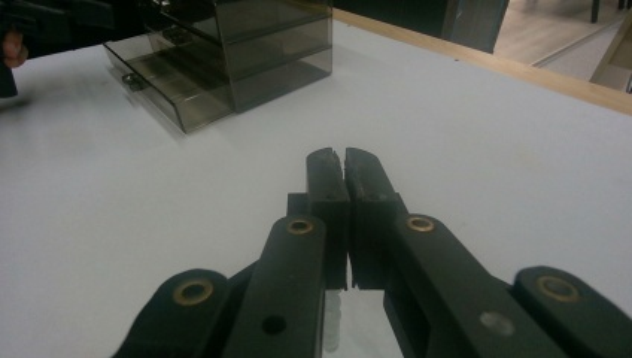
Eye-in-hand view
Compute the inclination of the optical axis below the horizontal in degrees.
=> Approx. 42°.
